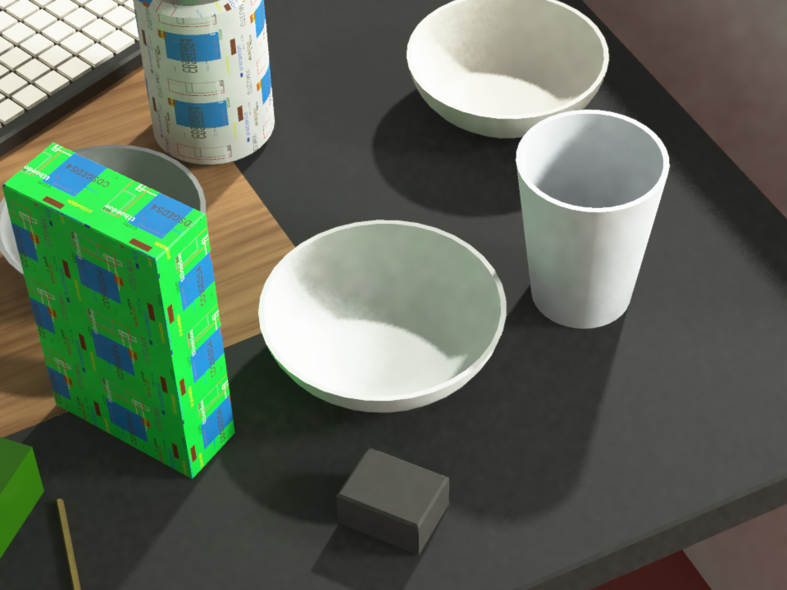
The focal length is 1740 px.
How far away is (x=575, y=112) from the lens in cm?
97.0

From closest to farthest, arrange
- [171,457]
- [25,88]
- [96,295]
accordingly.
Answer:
[96,295], [171,457], [25,88]

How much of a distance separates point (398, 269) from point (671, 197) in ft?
0.609

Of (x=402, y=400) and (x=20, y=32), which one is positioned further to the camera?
(x=20, y=32)

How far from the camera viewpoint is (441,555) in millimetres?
892

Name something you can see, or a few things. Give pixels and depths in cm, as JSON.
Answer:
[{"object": "bowl", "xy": [382, 315], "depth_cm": 100.3}, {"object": "block", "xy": [393, 500], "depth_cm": 88.5}]

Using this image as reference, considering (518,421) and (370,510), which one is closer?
(370,510)

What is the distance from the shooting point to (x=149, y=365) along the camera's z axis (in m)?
0.875

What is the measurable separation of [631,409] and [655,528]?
8.1cm

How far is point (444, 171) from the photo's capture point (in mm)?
1093

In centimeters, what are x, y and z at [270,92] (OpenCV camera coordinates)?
(-7.7, -12.8, 109.7)

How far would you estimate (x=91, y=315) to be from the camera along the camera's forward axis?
0.877 metres

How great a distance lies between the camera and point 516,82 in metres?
1.146

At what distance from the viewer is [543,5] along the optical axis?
3.764 ft

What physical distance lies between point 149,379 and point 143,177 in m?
0.210

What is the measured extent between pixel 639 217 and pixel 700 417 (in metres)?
0.117

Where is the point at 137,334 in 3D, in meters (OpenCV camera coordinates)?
(-0.127, 0.020, 0.863)

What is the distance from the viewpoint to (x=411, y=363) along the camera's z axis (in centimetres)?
97.7
